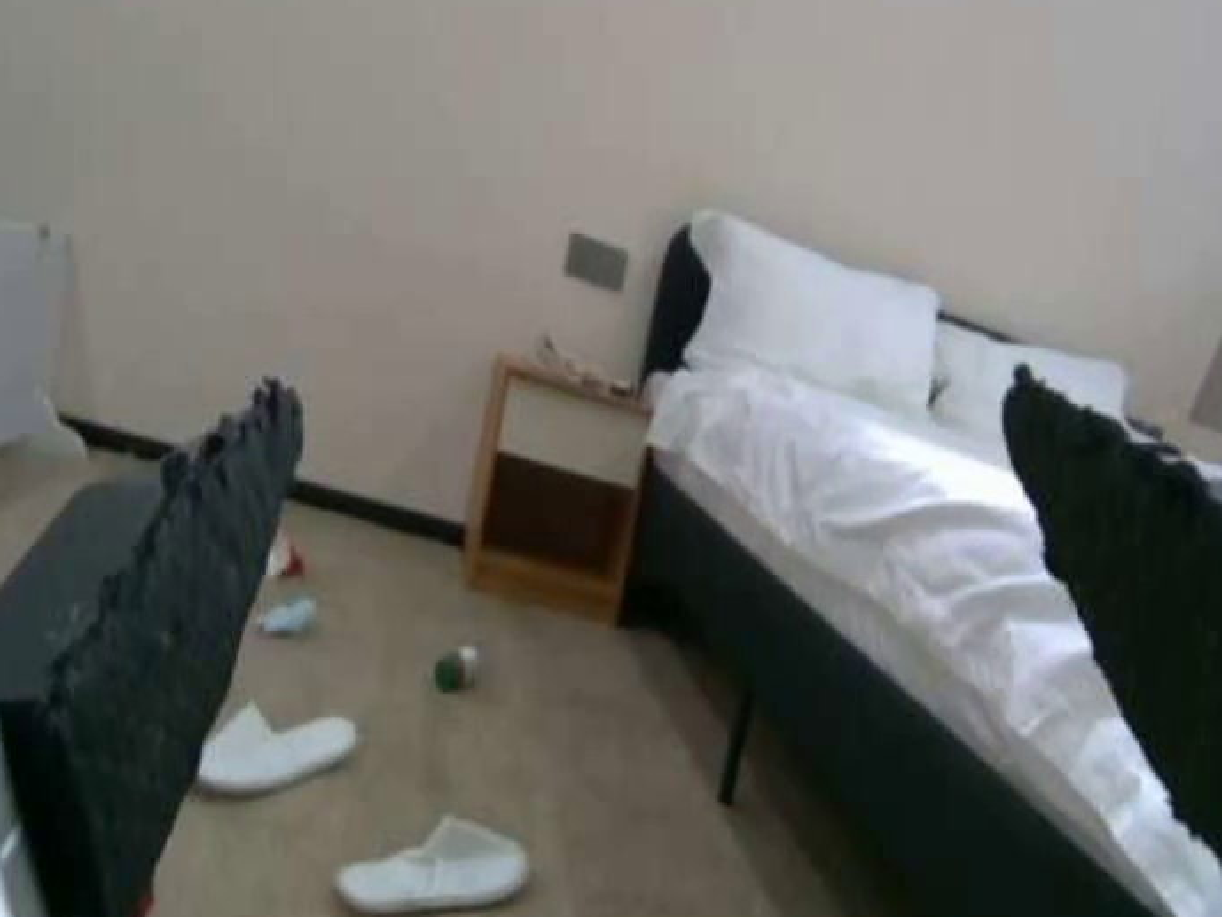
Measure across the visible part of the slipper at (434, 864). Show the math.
Actual size ≈ 24.8 cm
Opposite edges: (338, 873), (525, 856)
Size in pixels = √((525 − 338)² + (873 − 856)²) = 188 px
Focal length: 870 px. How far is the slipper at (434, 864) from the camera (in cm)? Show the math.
Distance from the camera = focal length × actual size / size in pixels = 870 × 24.8 / 188 = 114.8 cm
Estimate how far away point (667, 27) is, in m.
2.44
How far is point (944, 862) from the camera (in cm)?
102.3
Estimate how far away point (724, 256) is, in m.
2.39
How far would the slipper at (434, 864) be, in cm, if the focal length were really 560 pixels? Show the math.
Distance from the camera = focal length × actual size / size in pixels = 560 × 24.8 / 188 = 73.9 cm
